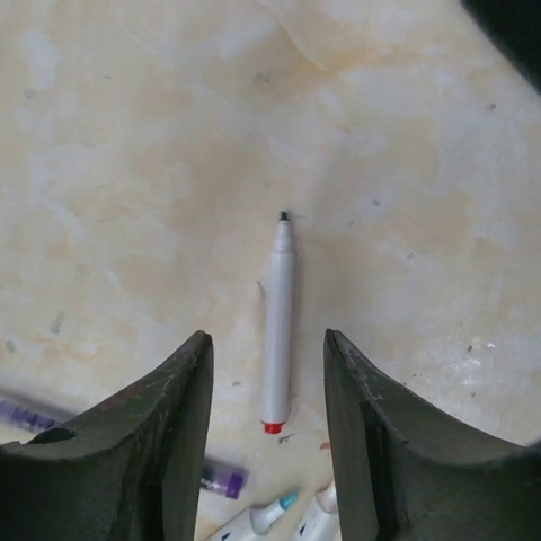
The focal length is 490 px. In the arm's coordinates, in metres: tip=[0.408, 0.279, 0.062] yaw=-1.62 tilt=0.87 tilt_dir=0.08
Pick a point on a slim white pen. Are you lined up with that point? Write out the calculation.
Slim white pen: pixel (280, 293)
Going straight down, the gripper lands at: (288, 324)
Offset right in the image ≈ -0.003 m
Offset up in the image ≈ 0.013 m
Image right, in the arm's axes = (cos(yaw), sin(yaw)) = (cos(-1.62), sin(-1.62)) = (-0.049, -0.999)
Image up, in the arm's axes = (-sin(yaw), cos(yaw)) = (0.999, -0.049)
Move = offset right · image right + offset up · image up = -0.003 · (-0.049, -0.999) + 0.013 · (0.999, -0.049) = (0.013, 0.002) m
Goal = tip + move = (0.408, 0.279) + (0.013, 0.002) = (0.421, 0.281) m
Length of the move = √(0.013² + 0.002²) = 0.013 m
Lined up (within 0.02 m)? 0.013 < 0.02, so yes
